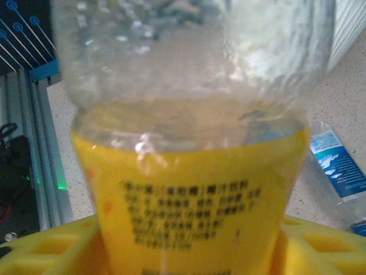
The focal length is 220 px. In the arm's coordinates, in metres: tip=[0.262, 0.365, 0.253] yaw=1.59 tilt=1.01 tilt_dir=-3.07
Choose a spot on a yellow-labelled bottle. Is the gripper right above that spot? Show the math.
Yellow-labelled bottle: pixel (194, 195)
Spot straight below the gripper: (187, 223)
Gap right in the picture ≈ 0.007 m
Gap up in the picture ≈ -0.004 m
Picture right, in the arm's axes = (cos(yaw), sin(yaw)) = (cos(1.59), sin(1.59)) = (-0.019, 1.000)
Picture up, in the arm's axes = (-sin(yaw), cos(yaw)) = (-1.000, -0.019)
Move = gap right × picture right + gap up × picture up = 0.007 × (-0.019, 1.000) + (-0.004) × (-1.000, -0.019) = (0.004, 0.007) m
Goal = tip + move = (0.262, 0.365) + (0.004, 0.007) = (0.266, 0.372) m
Distance to move = √(0.004² + 0.007²) = 0.008 m
Lined up (within 0.02 m)? 0.008 < 0.02, so yes
